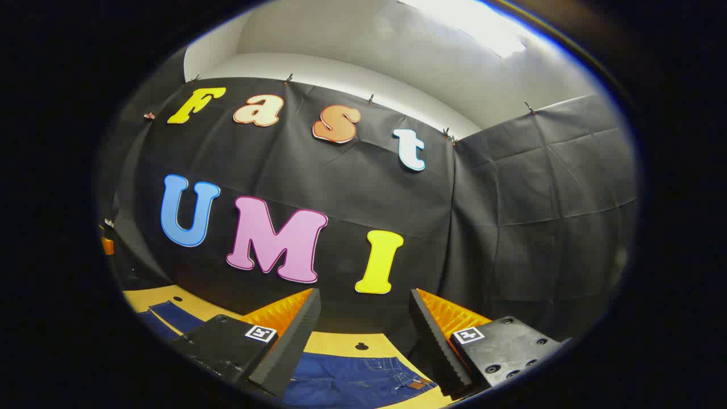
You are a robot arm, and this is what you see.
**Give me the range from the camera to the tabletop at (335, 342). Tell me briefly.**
The camera sees the tabletop at (335, 342) at a depth of 0.507 metres.

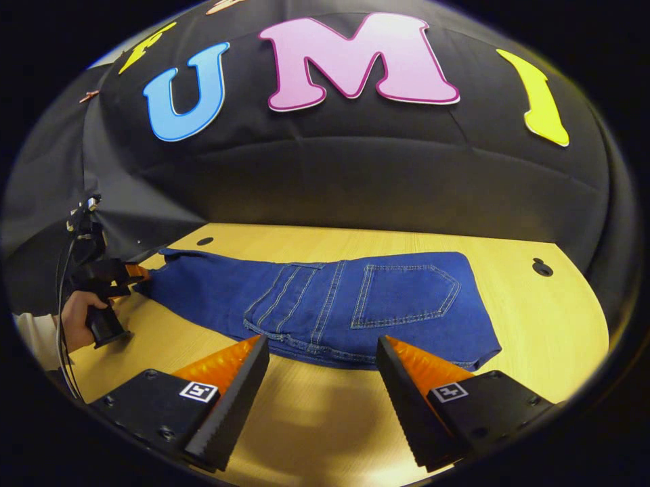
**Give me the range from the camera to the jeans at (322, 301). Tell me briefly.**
The camera sees the jeans at (322, 301) at a depth of 0.259 metres.

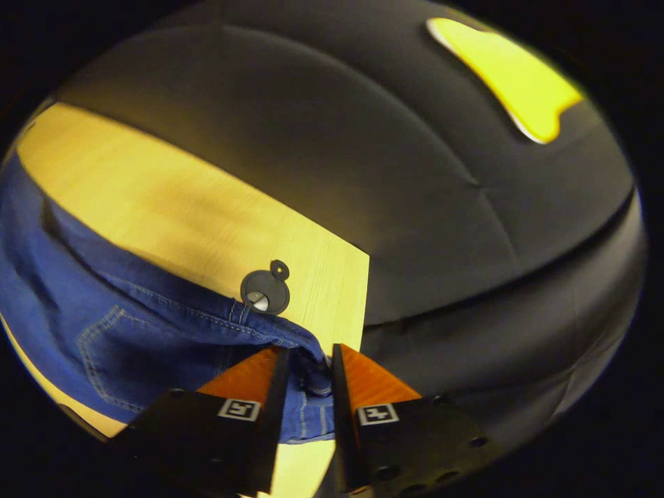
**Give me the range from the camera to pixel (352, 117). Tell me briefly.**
The camera sees pixel (352, 117) at a depth of 0.167 metres.

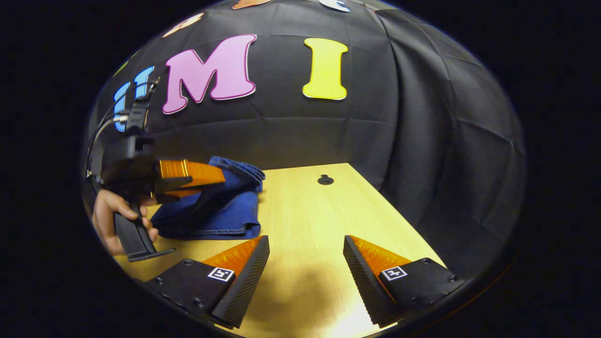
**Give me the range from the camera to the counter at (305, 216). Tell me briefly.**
The camera sees the counter at (305, 216) at a depth of 0.331 metres.

